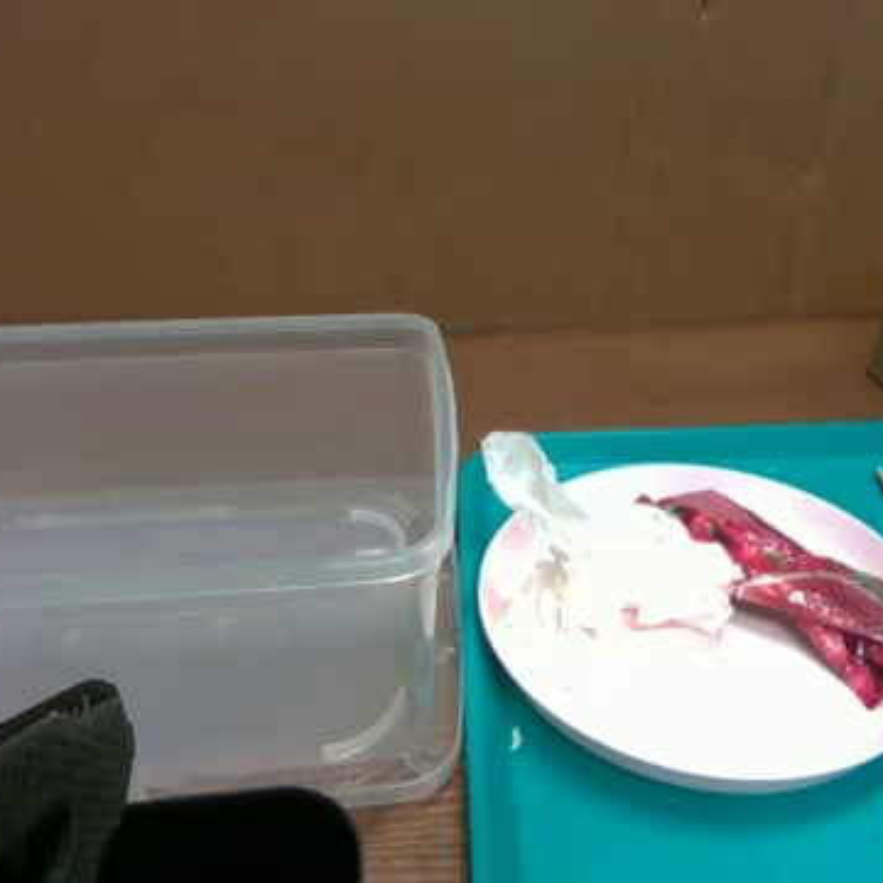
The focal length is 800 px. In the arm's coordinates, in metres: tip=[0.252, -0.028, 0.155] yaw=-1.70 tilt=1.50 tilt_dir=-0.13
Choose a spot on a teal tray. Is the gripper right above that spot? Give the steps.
Teal tray: pixel (575, 820)
Spot straight below the gripper: below the image
Offset right in the image ≈ 0.024 m
Offset up in the image ≈ 0.099 m
Image right, in the arm's axes = (cos(yaw), sin(yaw)) = (cos(-1.70), sin(-1.70)) = (-0.129, -0.992)
Image up, in the arm's axes = (-sin(yaw), cos(yaw)) = (0.992, -0.129)
Move = offset right × image right + offset up × image up = 0.024 × (-0.129, -0.992) + 0.099 × (0.992, -0.129) = (0.095, -0.037) m
New position = tip + move = (0.252, -0.028) + (0.095, -0.037) = (0.347, -0.065) m
Length of the move = √(0.095² + (-0.037)²) = 0.102 m
Lined up (within 0.02 m)? 0.102 ≥ 0.02, so no
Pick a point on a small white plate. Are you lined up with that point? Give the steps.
Small white plate: pixel (722, 712)
Spot straight below the gripper: below the image
Offset right in the image ≈ 0.082 m
Offset up in the image ≈ 0.141 m
Image right, in the arm's axes = (cos(yaw), sin(yaw)) = (cos(-1.70), sin(-1.70)) = (-0.129, -0.992)
Image up, in the arm's axes = (-sin(yaw), cos(yaw)) = (0.992, -0.129)
Move = offset right × image right + offset up × image up = 0.082 × (-0.129, -0.992) + 0.141 × (0.992, -0.129) = (0.129, -0.100) m
New position = tip + move = (0.252, -0.028) + (0.129, -0.100) = (0.381, -0.128) m
Length of the move = √(0.129² + (-0.100)²) = 0.163 m
Lined up (within 0.02 m)? 0.163 ≥ 0.02, so no
